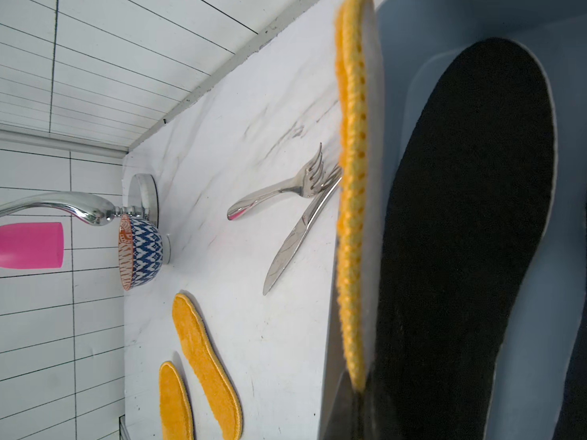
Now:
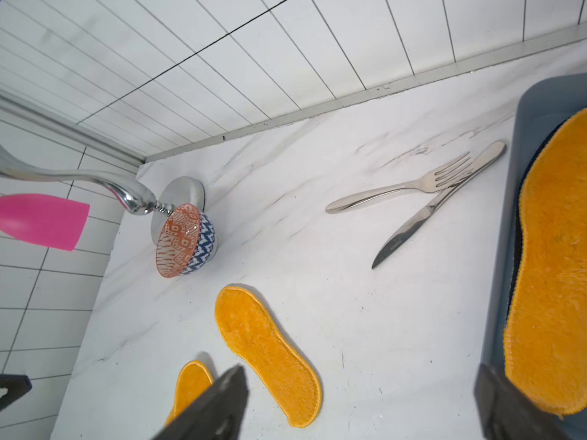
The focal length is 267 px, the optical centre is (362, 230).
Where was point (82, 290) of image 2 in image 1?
[114, 280]
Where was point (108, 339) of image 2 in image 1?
[133, 326]
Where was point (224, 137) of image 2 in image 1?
[165, 120]
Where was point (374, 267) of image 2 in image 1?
[266, 293]
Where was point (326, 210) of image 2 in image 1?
[228, 216]
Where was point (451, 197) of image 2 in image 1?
[324, 205]
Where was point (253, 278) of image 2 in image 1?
[192, 286]
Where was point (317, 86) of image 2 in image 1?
[202, 45]
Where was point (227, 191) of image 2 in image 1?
[168, 188]
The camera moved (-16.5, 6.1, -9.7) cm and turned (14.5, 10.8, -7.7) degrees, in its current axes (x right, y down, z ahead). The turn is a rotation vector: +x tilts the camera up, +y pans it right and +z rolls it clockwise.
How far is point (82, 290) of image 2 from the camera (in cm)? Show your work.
Match in image 1: (114, 280)
Lens distortion: small
Corrected for the turn = (114, 280) rotated by (-14.5, -10.8, 7.7) degrees = (-41, 327)
Disparity in x = -41 − 82 = -123 px
Pixels from centre = -41 − 362 = -403 px
Depth = (focal length × move right − pixels from centre × move ahead) / disparity = (267 × (-16.5) − (-403) × (-9.7)) / (-123) = (-4405.5 − 3909.1) / (-123) = -8314.6 / (-123) = 67.6 cm
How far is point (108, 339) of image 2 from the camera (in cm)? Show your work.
Match in image 1: (133, 326)
Lens distortion: small, but non-square pixels can throw off triangulation
Estimated depth ≈ 56.9 cm
